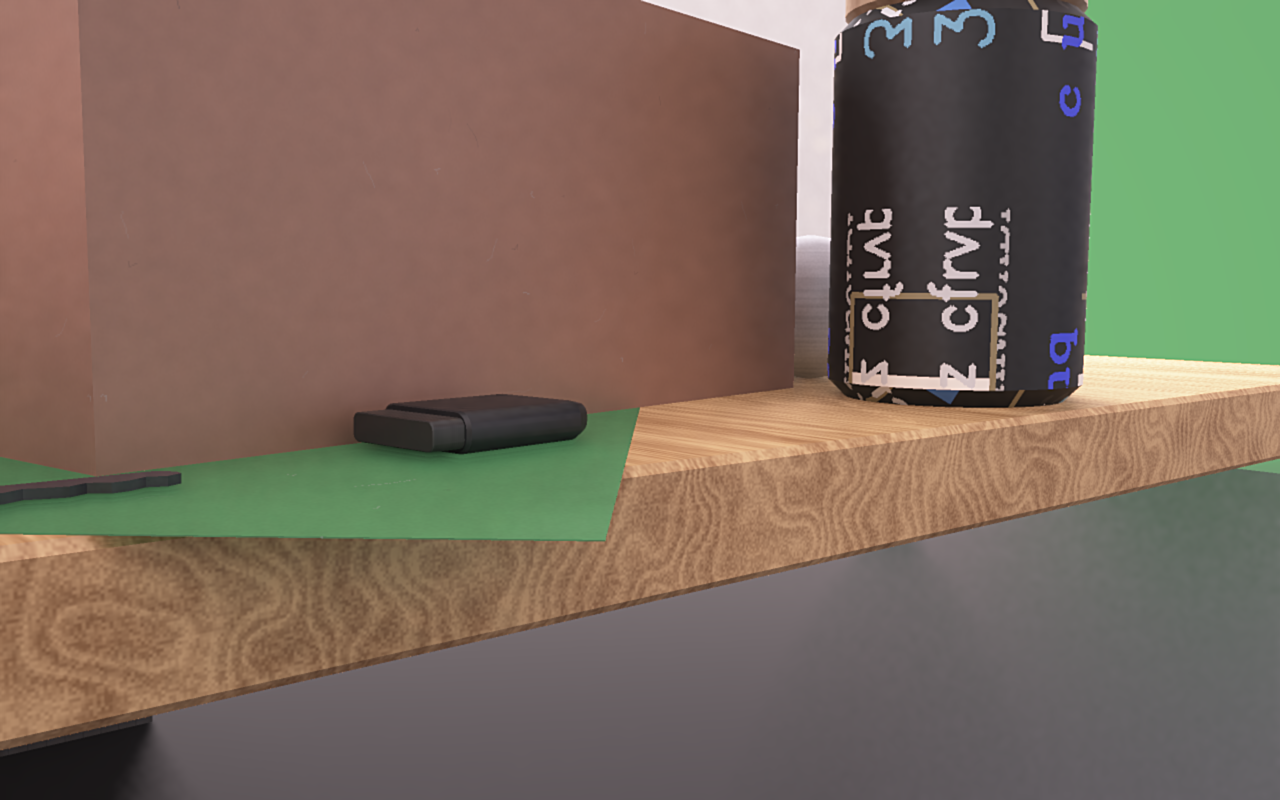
the plug at (471, 423) to point (245, 88) straight line = 8.4 cm
3D dist point (1001, 595) to point (330, 394) = 261.0 cm
depth gap point (1125, 592) vs the plug at (471, 423) = 246.1 cm
which nearer point (1001, 595) or point (524, 61) = point (524, 61)
